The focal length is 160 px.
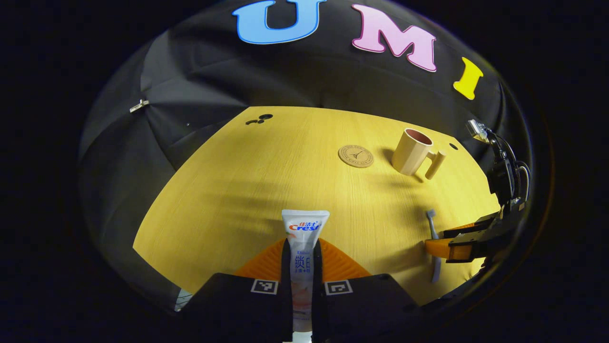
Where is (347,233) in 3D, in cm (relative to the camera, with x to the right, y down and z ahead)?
(6.7, 10.4, 21.5)

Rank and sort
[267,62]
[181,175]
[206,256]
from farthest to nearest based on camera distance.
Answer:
1. [267,62]
2. [181,175]
3. [206,256]

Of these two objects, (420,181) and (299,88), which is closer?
(420,181)

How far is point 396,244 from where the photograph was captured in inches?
7.63

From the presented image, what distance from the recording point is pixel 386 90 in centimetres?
44.4

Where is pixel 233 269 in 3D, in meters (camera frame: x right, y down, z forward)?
(-0.100, 0.152, 0.159)

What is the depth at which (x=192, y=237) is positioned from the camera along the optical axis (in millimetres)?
185

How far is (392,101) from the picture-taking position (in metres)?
0.479

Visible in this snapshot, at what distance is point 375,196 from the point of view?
0.890ft

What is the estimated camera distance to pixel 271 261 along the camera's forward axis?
0.309 feet

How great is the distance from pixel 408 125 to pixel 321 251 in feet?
2.350

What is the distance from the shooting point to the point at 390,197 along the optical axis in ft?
0.885

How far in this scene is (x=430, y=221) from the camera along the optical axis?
213 millimetres

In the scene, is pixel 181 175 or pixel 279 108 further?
pixel 279 108

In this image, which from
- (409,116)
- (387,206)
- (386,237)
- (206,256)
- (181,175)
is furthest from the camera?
(409,116)

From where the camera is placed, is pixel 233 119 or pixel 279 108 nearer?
pixel 233 119

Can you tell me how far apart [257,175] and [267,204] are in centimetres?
8.2

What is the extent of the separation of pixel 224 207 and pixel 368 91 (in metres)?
0.630

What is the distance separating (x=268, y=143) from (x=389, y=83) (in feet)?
1.690

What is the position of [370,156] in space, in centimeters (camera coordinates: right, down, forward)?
(17.2, -5.4, 36.5)

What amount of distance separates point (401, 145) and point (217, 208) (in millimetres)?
408

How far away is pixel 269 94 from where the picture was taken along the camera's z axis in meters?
0.551

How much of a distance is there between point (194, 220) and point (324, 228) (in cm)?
22.7
